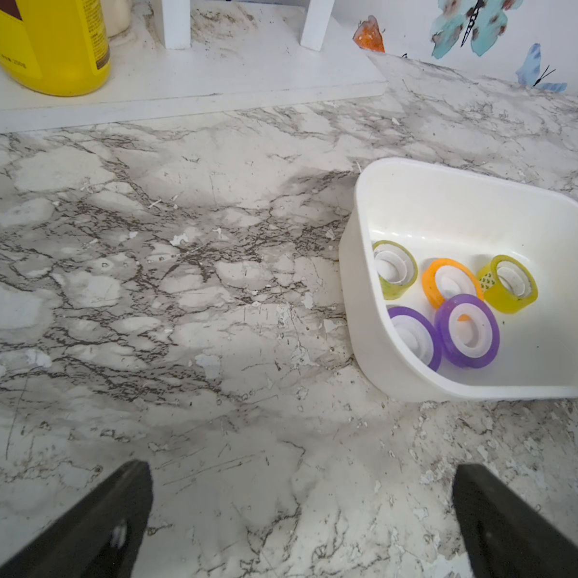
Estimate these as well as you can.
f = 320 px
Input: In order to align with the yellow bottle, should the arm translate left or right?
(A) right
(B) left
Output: (B)
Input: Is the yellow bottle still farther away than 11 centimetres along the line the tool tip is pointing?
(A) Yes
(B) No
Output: (A)
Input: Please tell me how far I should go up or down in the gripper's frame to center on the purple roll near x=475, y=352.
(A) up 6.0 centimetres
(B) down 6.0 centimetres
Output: (B)
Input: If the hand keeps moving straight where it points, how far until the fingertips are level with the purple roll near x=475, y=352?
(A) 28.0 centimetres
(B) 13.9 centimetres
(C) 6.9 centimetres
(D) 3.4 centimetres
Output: (B)
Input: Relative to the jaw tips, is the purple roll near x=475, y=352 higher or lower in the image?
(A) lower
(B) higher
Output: (B)
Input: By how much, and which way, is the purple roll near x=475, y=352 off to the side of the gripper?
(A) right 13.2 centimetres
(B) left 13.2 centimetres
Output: (A)
